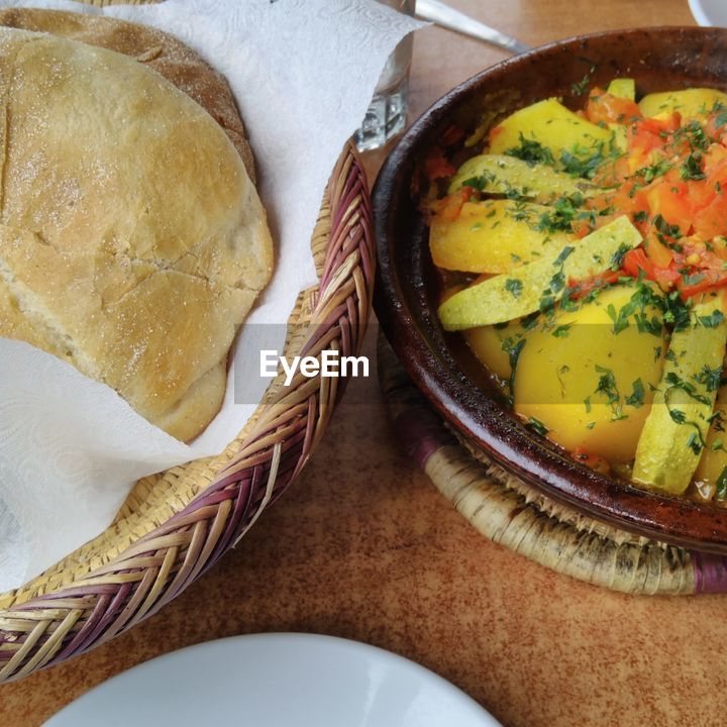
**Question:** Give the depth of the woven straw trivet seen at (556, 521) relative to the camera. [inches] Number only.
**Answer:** 16.5

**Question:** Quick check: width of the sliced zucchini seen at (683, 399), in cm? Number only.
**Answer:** 2.2

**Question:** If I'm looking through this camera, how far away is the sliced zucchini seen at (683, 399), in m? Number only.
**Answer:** 0.385

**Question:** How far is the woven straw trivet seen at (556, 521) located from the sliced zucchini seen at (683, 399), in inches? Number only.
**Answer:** 2.9

